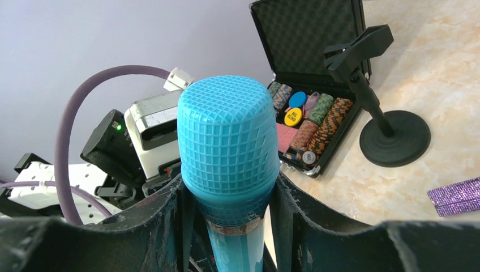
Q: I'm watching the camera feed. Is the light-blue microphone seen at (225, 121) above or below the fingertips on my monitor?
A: above
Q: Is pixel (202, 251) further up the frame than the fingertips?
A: no
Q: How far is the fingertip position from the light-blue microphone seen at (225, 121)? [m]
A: 0.067 m
